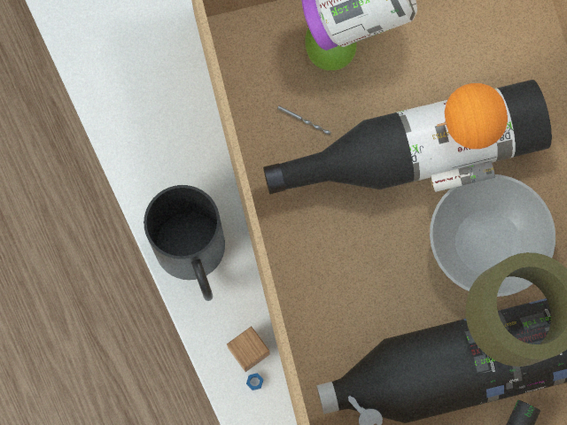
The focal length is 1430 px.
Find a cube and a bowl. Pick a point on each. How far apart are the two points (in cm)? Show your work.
Cube: at (248, 349), depth ≈ 147.6 cm
Bowl: at (489, 229), depth ≈ 152.9 cm
Gap across the image ≈ 28.5 cm
Depth gap = 152.9 - 147.6 = 5.3 cm
Straight-line distance = √(gap across the image² + depth gap²) = √(28.5² + 5.3²) = 29.0 cm
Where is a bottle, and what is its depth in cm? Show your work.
Pixel: (415, 146)
Edges: (398, 111), (415, 181)
Size in the image = √((415 - 398)² + (181 - 111)²) = 72 px
True size ≈ 7.5 cm
Distance = focal length · true size / size in the image = 1430 · 7.5 / 72 = 149.0 cm
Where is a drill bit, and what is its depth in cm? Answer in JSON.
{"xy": [301, 119], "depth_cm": 156.0}
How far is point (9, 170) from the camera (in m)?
2.405
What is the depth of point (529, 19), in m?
1.590
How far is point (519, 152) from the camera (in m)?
1.508
